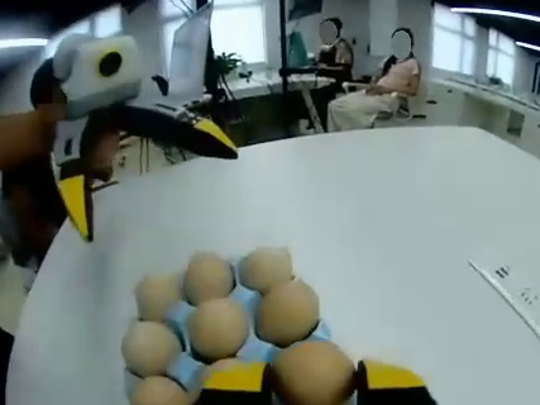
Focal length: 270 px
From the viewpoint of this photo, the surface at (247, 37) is 136.7 in away.
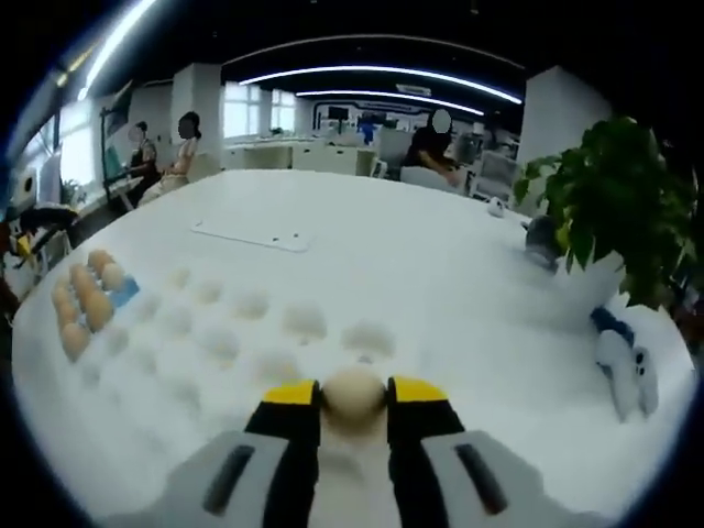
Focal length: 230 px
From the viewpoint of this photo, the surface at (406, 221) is 18.1 in away.
